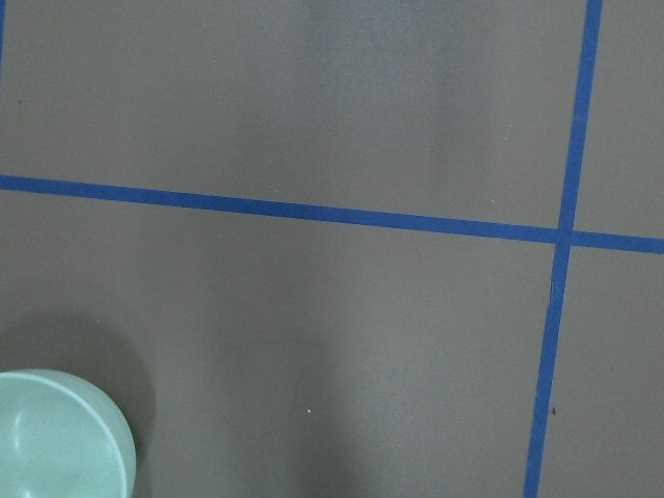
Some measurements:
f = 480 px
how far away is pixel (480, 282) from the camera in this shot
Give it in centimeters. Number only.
32.5
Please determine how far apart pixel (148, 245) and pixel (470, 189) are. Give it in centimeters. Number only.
22.4
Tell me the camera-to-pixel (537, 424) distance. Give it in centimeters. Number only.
33.0
